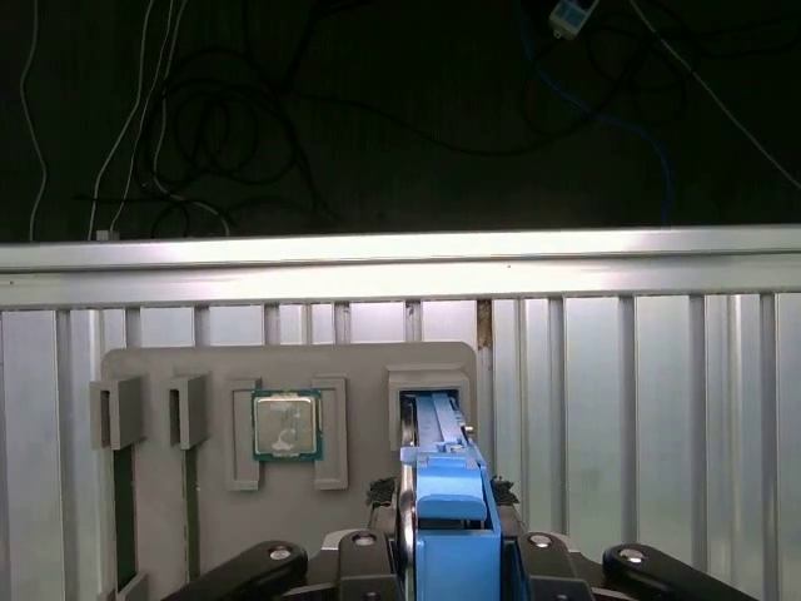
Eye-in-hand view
Prompt: What's the distance to the processor chip @ [284, 413] from the camera position? Answer in cm. Number only.
Response: 26

Prompt: open gripper how much for the processor chip @ [284, 413]? Answer in cm. Number only.
Response: 3

